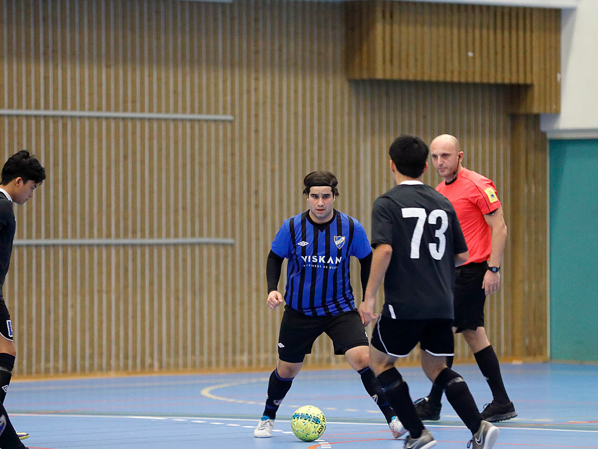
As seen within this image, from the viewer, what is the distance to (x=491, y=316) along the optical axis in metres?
32.1

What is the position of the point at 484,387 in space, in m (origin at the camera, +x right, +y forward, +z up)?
(1.86, 24.54, -1.63)

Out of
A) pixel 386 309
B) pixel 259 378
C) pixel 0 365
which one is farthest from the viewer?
pixel 259 378

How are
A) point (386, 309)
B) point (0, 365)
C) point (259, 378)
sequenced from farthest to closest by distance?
1. point (259, 378)
2. point (0, 365)
3. point (386, 309)

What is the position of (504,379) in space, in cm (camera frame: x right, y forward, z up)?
(225, 2674, -169)

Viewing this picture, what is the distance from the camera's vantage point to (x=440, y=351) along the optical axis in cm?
1405

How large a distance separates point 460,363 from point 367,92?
12.4 feet

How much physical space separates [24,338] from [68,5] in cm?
382

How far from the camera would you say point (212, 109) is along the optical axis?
29.3m

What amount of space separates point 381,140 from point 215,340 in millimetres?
3577

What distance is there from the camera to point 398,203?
45.8 ft

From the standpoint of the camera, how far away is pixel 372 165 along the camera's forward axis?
101 feet

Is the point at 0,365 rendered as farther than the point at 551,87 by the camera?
No

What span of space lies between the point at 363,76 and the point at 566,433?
535 inches

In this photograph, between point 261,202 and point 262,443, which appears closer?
point 262,443

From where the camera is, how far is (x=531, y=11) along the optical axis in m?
31.4

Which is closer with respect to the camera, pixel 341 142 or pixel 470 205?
pixel 470 205

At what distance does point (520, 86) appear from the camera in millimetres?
31961

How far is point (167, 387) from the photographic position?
25449 millimetres

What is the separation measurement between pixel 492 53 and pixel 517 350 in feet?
13.1

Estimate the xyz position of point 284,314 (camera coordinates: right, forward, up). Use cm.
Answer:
(-10, 1667, -61)

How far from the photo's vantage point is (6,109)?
27236 mm

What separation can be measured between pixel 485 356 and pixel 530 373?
10.3 m
